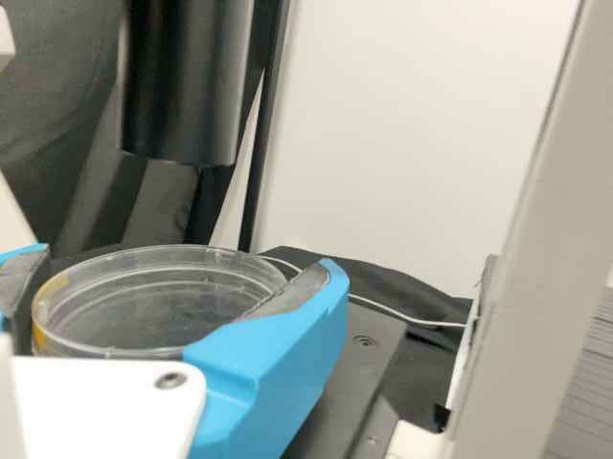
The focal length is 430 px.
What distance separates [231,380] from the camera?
0.068 metres

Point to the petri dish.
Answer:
[145,310]
